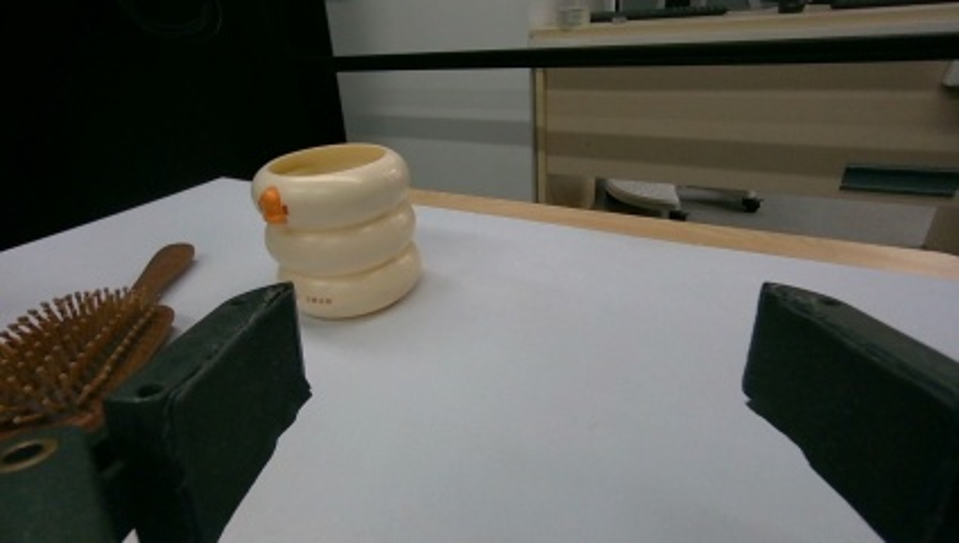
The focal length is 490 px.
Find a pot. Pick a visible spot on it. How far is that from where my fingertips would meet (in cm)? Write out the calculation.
Where the fingertips would meet: at (516, 300), depth: about 11.2 cm
Pot: at (340, 231), depth: about 30.2 cm
Forward = object depth - fingertip depth = 30.2 - 11.2 = 19.0 cm
Right of the fingertips: about -9.3 cm
Down from the fingertips: about -3.1 cm
Distance = sqrt(forward^2 + right^2 + down^2) = sqrt(19.0^2 + (-9.3)^2 + (-3.1)^2) = 21.4 cm
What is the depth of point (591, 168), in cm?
151.0
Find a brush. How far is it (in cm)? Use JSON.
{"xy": [78, 340], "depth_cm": 27.3}
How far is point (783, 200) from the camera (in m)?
1.811
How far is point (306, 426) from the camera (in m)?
0.245
